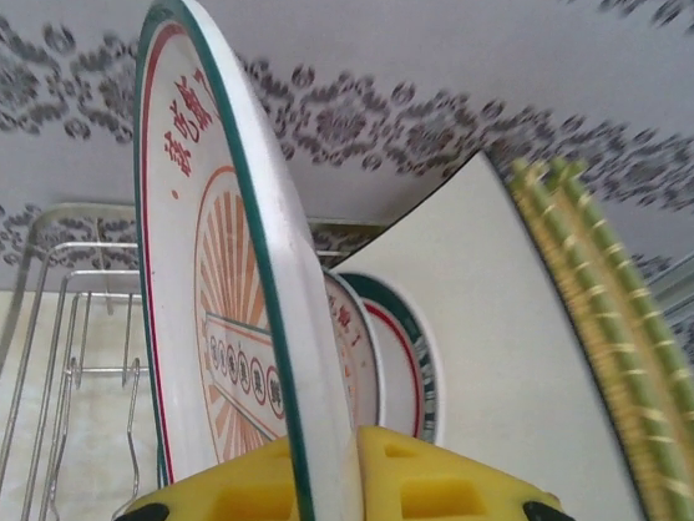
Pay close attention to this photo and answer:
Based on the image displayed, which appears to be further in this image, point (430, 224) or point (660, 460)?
point (430, 224)

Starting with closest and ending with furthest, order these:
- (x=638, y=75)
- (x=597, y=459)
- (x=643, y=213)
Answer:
(x=597, y=459) → (x=638, y=75) → (x=643, y=213)

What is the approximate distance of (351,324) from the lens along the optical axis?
0.275 metres

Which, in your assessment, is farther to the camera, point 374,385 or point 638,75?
point 638,75

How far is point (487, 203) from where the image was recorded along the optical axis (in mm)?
284

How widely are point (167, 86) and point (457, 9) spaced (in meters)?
0.163

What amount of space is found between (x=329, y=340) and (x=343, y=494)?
0.018 metres

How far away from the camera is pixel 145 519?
0.059 metres

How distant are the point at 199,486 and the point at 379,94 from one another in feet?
0.820

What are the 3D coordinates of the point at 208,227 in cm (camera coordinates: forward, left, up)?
(16.1, 4.6, 1.1)

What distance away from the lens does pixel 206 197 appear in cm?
15.7

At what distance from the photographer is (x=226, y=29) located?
0.770 ft

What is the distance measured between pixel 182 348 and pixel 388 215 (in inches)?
8.42

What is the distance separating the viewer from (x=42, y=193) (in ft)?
1.003

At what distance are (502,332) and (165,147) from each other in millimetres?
186

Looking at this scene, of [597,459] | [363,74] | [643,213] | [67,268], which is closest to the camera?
[597,459]

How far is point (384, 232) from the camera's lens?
349mm

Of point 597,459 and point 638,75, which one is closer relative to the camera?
point 597,459

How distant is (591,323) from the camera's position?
26.3 cm

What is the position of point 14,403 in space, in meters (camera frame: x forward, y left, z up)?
(0.332, 0.232, -0.099)

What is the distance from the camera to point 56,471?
0.323 meters

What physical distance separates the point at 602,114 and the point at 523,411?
19.9 centimetres

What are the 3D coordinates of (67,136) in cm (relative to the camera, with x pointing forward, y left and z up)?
(27.3, 15.8, 7.0)
